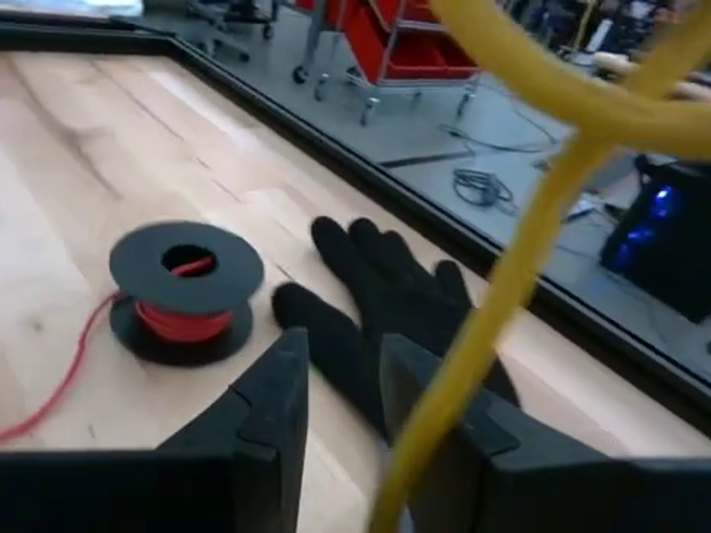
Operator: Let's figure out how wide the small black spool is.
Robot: Looks like 53 mm.
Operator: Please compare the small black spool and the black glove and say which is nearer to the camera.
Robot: The small black spool is in front.
